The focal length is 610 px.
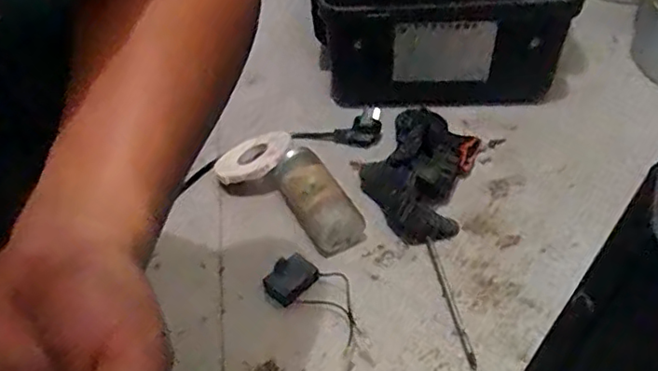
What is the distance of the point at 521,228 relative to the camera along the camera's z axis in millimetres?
663

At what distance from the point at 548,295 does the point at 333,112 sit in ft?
1.24

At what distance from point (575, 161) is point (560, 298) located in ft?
0.64

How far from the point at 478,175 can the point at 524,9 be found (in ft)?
0.65

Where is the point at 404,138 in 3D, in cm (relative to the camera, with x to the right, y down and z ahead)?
(8.7, -5.4, 69.8)

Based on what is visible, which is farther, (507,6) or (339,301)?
(507,6)

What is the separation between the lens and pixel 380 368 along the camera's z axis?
0.56 meters

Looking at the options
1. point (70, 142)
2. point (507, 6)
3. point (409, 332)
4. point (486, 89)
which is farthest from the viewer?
point (486, 89)

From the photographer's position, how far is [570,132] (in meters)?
0.76

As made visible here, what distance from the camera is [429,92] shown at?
79.0 centimetres

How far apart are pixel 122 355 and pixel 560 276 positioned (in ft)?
1.69

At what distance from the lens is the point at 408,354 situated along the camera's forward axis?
0.57 m

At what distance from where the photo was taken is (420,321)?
591mm

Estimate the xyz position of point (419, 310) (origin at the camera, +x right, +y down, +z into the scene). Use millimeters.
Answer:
(89, 123, 599)

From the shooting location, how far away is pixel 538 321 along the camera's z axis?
1.905 feet

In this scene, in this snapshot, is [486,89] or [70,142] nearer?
[70,142]

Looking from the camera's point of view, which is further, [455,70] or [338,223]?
[455,70]

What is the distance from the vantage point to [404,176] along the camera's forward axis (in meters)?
0.65

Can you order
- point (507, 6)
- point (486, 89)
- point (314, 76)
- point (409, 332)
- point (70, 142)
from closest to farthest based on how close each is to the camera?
point (70, 142) < point (409, 332) < point (507, 6) < point (486, 89) < point (314, 76)

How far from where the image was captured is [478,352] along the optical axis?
56.3 centimetres

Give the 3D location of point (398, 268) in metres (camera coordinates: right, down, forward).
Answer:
(0.072, 0.086, 0.631)

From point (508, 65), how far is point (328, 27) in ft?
0.75

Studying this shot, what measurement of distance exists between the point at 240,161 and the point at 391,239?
8.00 inches
